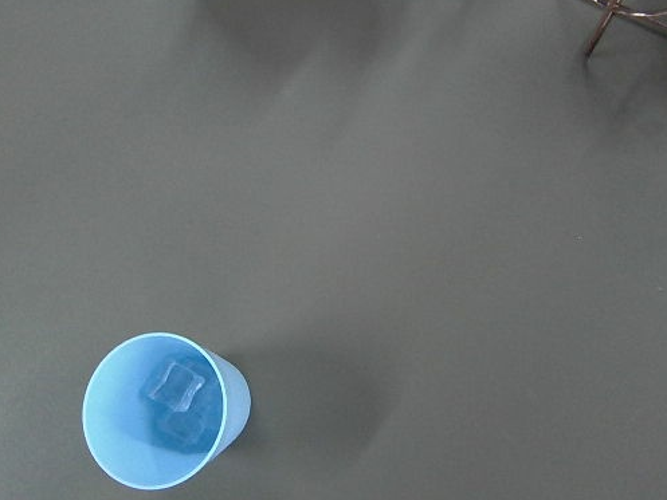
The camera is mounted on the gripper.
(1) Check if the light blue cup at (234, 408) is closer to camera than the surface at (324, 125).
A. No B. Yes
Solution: B.
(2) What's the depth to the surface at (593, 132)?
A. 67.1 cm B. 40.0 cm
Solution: B.
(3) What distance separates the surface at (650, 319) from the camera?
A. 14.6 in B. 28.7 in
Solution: A.
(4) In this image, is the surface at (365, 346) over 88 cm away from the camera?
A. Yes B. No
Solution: B.
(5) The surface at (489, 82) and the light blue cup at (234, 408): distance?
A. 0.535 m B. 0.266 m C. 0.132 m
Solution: B.
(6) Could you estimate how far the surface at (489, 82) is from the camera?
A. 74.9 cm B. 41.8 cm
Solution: B.
